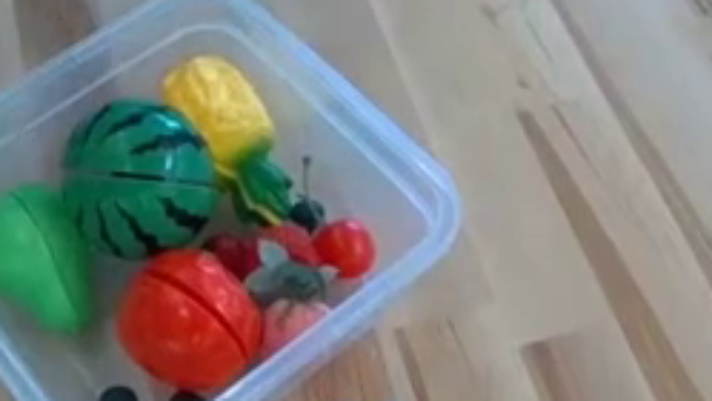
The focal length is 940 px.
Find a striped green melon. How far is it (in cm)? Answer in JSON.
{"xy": [141, 196], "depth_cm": 36.2}
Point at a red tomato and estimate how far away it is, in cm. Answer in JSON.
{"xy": [193, 327], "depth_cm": 34.6}
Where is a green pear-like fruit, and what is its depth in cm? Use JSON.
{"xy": [27, 250], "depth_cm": 37.0}
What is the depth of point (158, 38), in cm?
46.7
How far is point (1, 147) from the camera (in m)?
0.439
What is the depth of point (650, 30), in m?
0.456
